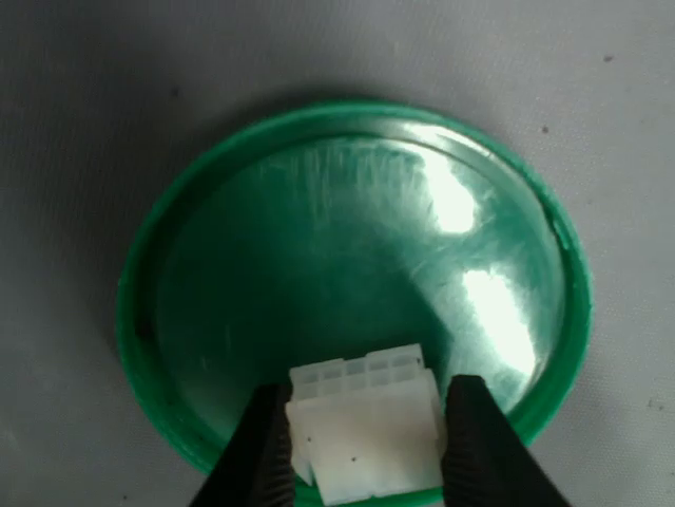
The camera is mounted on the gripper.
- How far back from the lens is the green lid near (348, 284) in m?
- 0.119 m.
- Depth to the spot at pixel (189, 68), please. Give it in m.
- 0.105 m.
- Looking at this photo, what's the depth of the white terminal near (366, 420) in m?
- 0.113 m.
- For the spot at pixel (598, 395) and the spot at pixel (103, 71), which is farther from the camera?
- The spot at pixel (598, 395).
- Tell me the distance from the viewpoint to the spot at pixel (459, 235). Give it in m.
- 0.115 m.
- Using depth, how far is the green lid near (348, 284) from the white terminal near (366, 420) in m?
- 0.025 m.
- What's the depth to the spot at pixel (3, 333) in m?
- 0.124 m.
